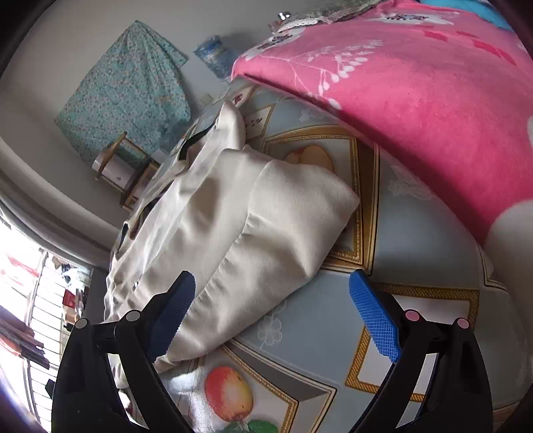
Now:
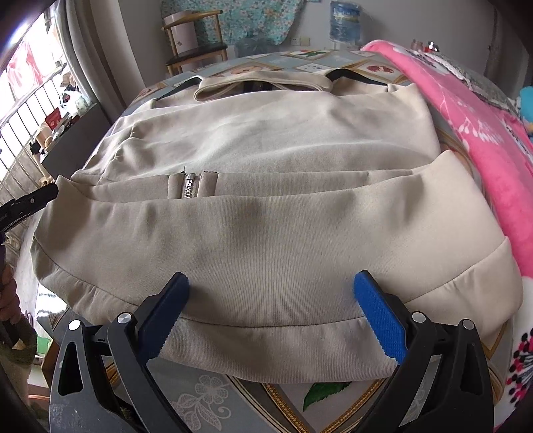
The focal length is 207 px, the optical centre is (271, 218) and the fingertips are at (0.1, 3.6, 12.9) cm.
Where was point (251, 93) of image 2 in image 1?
[149, 215]
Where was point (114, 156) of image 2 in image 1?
[113, 304]
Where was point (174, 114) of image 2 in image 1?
[126, 258]
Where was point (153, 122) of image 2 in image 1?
[120, 270]
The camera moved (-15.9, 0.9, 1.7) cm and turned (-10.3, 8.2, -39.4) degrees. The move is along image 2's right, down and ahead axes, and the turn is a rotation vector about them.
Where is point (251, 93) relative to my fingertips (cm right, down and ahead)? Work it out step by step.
Same point in image 1: (149, 215)
Lens distortion: too large to triangulate
Estimated depth ≈ 22.6 cm
Right of the camera ≈ -2.6 cm
Down from the camera ≈ -15.8 cm
From the fingertips = (right, down, depth) − fingertips = (-2.6, -15.8, 22.6) − (0.1, 3.6, 12.9) = (-2.7, -19.4, 9.7) cm
Between the fingers? no
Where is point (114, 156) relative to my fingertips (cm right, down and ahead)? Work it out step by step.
Same point in image 1: (113, 304)
Lens distortion: too large to triangulate
Estimated depth ≈ 19.9 cm
Right of the camera ≈ -20.3 cm
Down from the camera ≈ -8.0 cm
From the fingertips = (right, down, depth) − fingertips = (-20.3, -8.0, 19.9) − (0.1, 3.6, 12.9) = (-20.4, -11.6, 7.0) cm
Between the fingers? no
